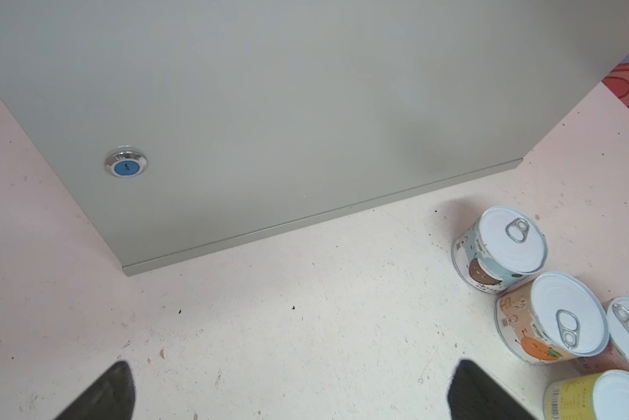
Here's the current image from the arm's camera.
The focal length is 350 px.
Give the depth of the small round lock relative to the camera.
24.0 cm
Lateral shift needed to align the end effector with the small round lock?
left 11.0 cm
